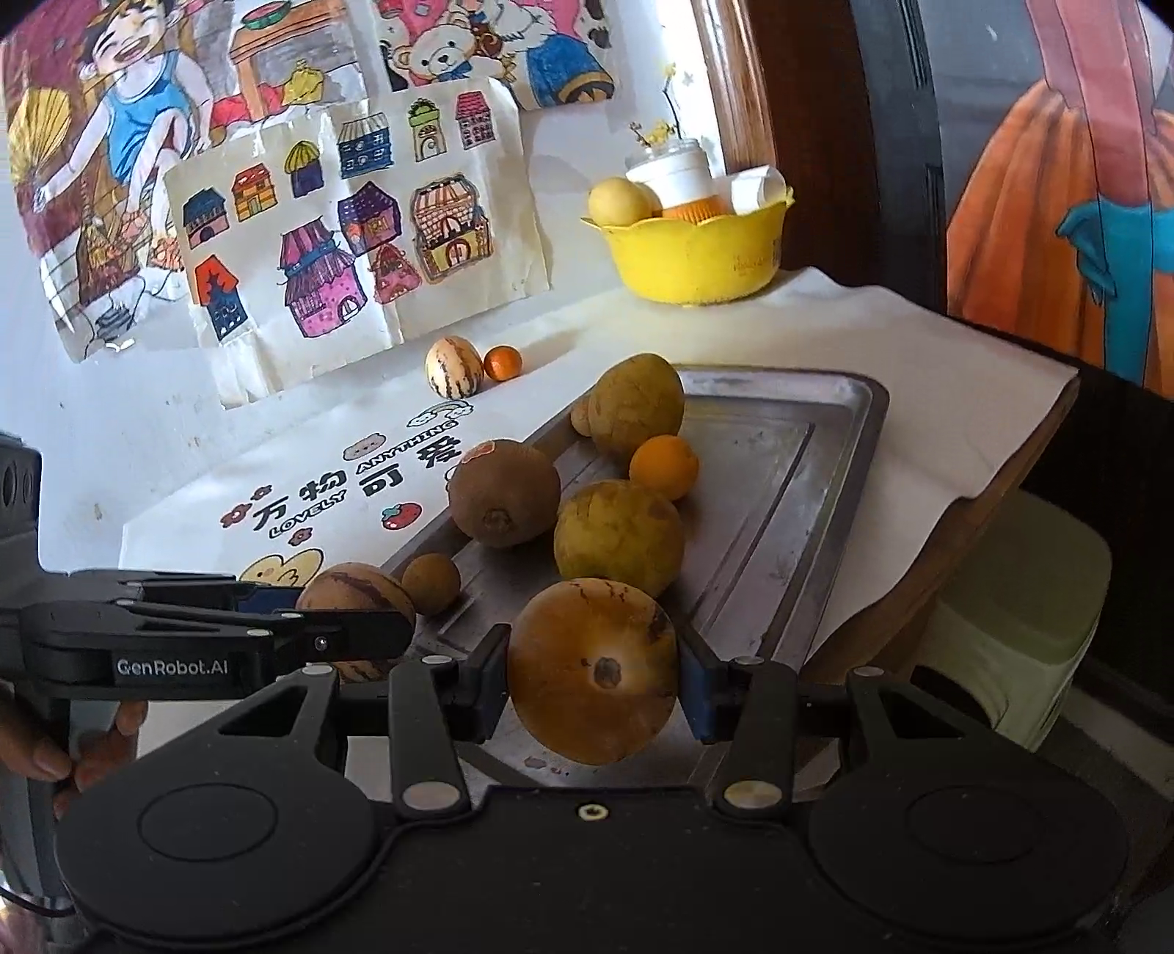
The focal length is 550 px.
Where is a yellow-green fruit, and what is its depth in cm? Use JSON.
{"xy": [617, 531], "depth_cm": 19.7}
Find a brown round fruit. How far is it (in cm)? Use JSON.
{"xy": [503, 488], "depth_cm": 25.3}
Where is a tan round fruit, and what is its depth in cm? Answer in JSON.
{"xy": [593, 647], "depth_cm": 11.8}
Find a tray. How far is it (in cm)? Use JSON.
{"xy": [784, 445], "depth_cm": 29.0}
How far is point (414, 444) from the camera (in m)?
0.403
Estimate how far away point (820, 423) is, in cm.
29.7
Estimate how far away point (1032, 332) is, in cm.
51.3
